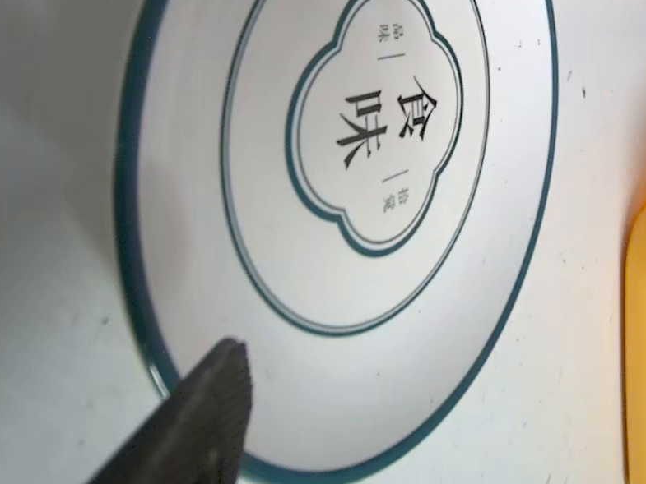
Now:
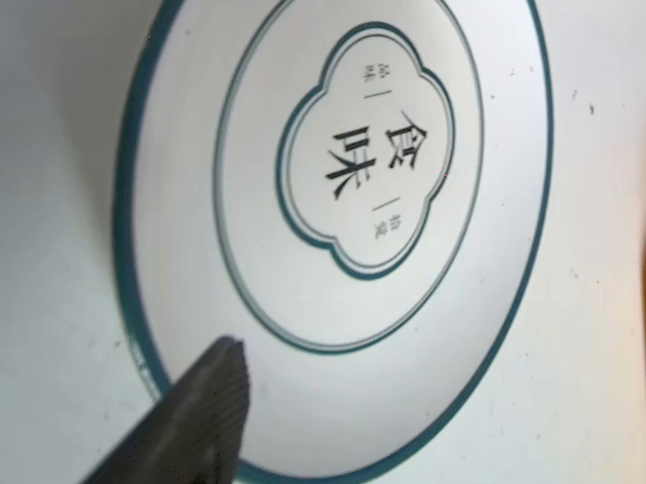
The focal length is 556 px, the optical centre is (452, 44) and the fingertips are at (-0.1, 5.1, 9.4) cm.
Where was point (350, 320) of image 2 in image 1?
[355, 300]
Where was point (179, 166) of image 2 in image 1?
[187, 121]
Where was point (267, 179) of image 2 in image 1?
[277, 141]
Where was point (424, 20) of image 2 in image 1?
out of view
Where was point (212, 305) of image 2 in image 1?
[216, 280]
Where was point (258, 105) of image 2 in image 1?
[271, 58]
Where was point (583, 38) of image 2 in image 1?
[579, 18]
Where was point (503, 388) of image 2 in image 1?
[494, 374]
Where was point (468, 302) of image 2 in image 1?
[470, 285]
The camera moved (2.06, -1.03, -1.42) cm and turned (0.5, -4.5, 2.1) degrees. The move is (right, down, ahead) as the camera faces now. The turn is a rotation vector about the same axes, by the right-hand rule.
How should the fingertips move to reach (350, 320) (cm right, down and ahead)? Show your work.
Same point in image 1: (355, 300)
Lens distortion: small
Without the rotation = (355, 300) rotated by (-0.5, 4.5, -2.1) degrees = (409, 306)
Disparity in x = 409 - 350 = 59 px
Pixels from centre = 409 - 452 = -43 px
Depth = (focal length · move right - pixels from centre · move ahead) / disparity = (556 · 2.06 - (-43) · (-1.42)) / 59 = (1145.36 - 61.06) / 59 = 1084.3 / 59 = 18.4 cm
Right of the camera ≈ -3.4 cm
Down from the camera ≈ 8.6 cm
Offset = (right, down, depth) - fingertips = (-3.4, 8.6, 18.4) - (-0.1, 5.1, 9.4) = (-3.3, 3.5, 9.0) cm
Would the fingertips close on that exact spot? no
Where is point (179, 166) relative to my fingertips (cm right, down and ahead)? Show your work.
Same point in image 1: (187, 121)
Lens distortion: small
Without the rotation = (187, 121) rotated by (-0.5, 4.5, -2.1) degrees = (241, 132)
Disparity in x = 241 - 179 = 62 px
Pixels from centre = 241 - 452 = -211 px
Depth = (focal length · move right - pixels from centre · move ahead) / disparity = (556 · 2.06 - (-211) · (-1.42)) / 62 = (1145.36 - 299.62) / 62 = 845.74 / 62 = 13.6 cm
Right of the camera ≈ -6.7 cm
Down from the camera ≈ 2.8 cm
Offset = (right, down, depth) - fingertips = (-6.7, 2.8, 13.6) - (-0.1, 5.1, 9.4) = (-6.6, -2.3, 4.2) cm
Would the fingertips close on that exact spot? no
